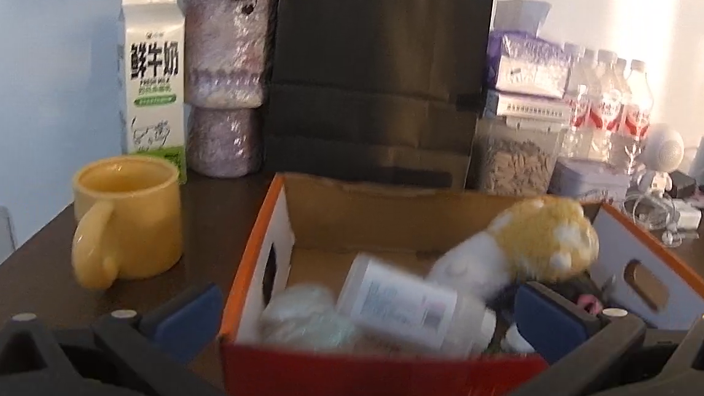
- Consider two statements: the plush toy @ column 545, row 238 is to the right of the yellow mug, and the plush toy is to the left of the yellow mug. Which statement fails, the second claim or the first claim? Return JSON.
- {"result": "the second claim"}
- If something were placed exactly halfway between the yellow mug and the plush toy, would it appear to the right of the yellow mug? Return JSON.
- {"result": "yes"}
